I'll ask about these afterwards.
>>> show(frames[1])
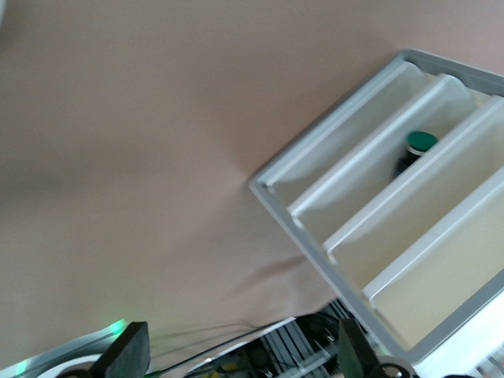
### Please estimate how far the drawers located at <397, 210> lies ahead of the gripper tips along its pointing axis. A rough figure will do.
183 millimeters.

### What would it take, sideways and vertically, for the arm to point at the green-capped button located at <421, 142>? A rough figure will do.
Right by 200 millimeters, up by 117 millimeters.

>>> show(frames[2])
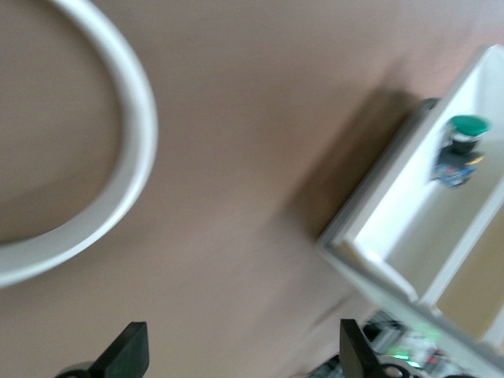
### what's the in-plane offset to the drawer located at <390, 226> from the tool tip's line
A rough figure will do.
Right by 170 millimeters, up by 11 millimeters.

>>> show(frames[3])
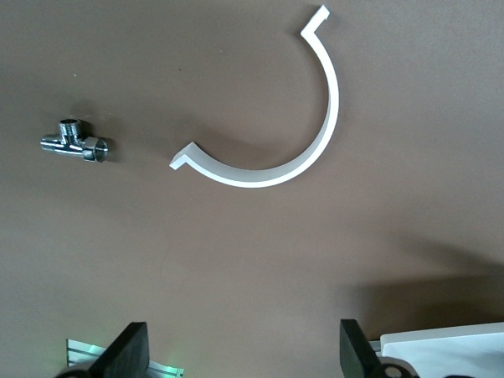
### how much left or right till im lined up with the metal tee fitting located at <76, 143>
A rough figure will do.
Left by 179 millimeters.

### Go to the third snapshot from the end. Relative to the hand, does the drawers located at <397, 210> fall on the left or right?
Right.

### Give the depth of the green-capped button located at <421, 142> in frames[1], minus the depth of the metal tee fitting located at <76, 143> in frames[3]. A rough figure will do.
76 millimeters.

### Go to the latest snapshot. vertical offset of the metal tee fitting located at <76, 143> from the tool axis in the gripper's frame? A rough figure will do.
Up by 109 millimeters.

